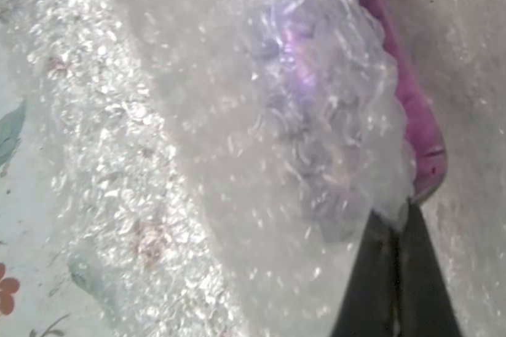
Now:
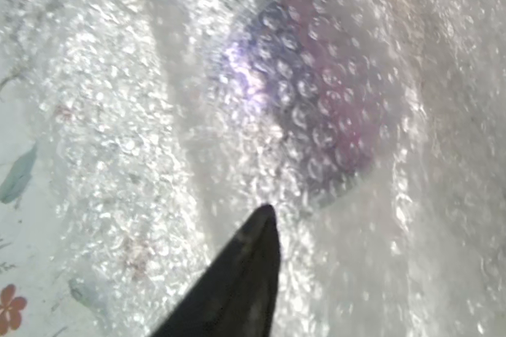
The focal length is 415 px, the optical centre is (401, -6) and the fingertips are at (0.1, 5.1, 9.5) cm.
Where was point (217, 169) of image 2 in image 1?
[250, 149]
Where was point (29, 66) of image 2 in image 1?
[13, 7]
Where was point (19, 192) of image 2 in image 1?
[6, 157]
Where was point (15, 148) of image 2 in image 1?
out of view
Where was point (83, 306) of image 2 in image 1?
[87, 294]
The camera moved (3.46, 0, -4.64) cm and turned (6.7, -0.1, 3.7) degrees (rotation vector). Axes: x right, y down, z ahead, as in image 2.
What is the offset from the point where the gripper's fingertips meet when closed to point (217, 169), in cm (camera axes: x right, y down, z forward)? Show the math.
In image 1: (250, 149)
Lens distortion: small
Without the rotation = (250, 149) rotated by (-6.7, 0.1, -3.7) degrees = (255, 217)
Shift in y = 217 − 169 = 48 px
Pixels from centre = 217 − (-6) = 223 px
Depth = (focal length × move down − pixels from centre × move ahead) / shift = (415 × 0 − 223 × (-4.64)) / 48 = (0 − (-1034.72)) / 48 = 1034.72 / 48 = 21.6 cm
Right of the camera ≈ -9.5 cm
Down from the camera ≈ 8.4 cm
From the fingertips = (right, down, depth) − fingertips = (-9.5, 8.4, 21.6) − (0.1, 5.1, 9.5) = (-9.6, 3.3, 12.1) cm
Would the fingertips close on that exact spot? no
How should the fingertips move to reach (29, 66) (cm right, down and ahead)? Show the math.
In image 1: (13, 7)
Lens distortion: small
Without the rotation = (13, 7) rotated by (-6.7, 0.1, -3.7) degrees = (12, 81)
Shift in x = 12 − 29 = -17 px
Pixels from centre = 12 − 401 = -389 px
Depth = (focal length × move right − pixels from centre × move ahead) / shift = (415 × 3.46 − (-389) × (-4.64)) / (-17) = (1435.9 − 1804.96) / (-17) = -369.06 / (-17) = 21.7 cm
Right of the camera ≈ -19.4 cm
Down from the camera ≈ 3.6 cm
From the fingertips = (right, down, depth) − fingertips = (-19.4, 3.6, 21.7) − (0.1, 5.1, 9.5) = (-19.5, -1.5, 12.2) cm
Would the fingertips close on that exact spot? no
